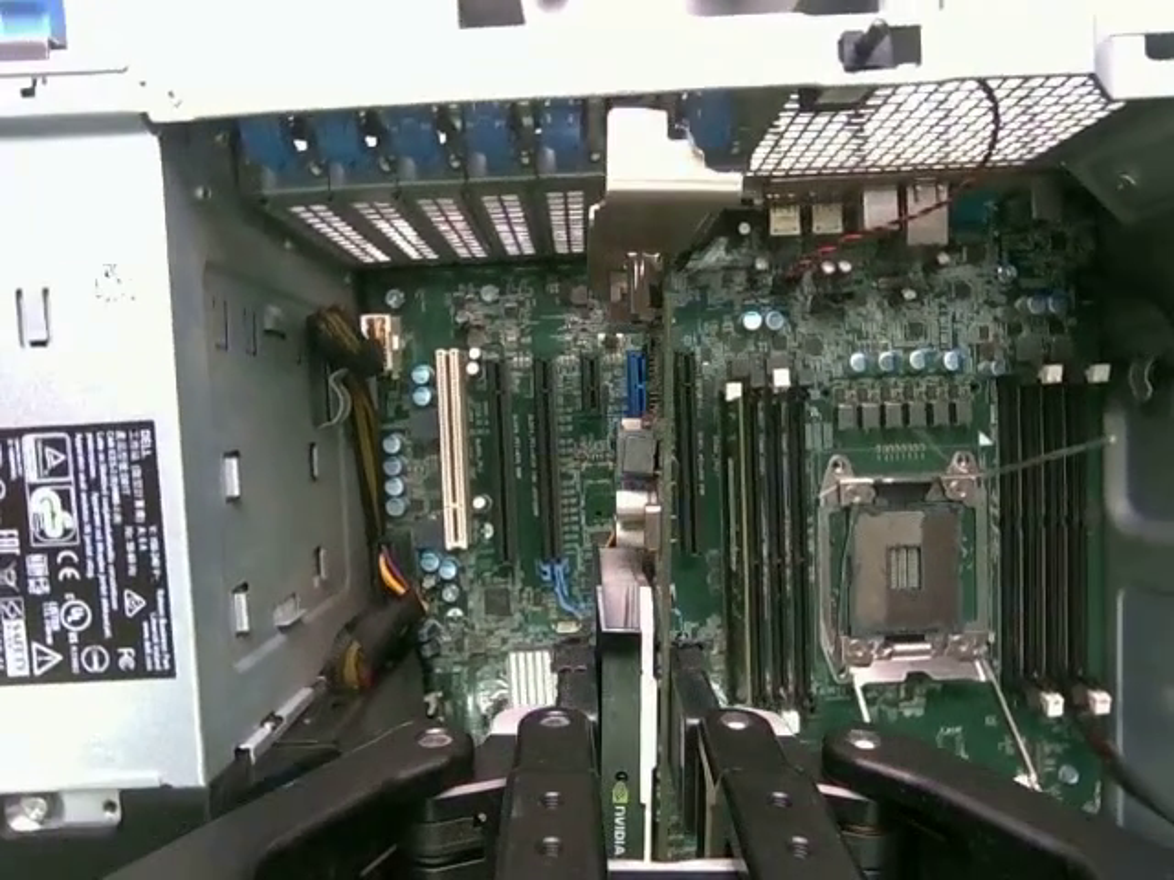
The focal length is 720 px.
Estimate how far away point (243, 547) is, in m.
0.211
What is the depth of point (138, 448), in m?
0.178
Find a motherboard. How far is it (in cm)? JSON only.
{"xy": [877, 404], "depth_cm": 32.1}
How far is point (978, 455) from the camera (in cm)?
32.4
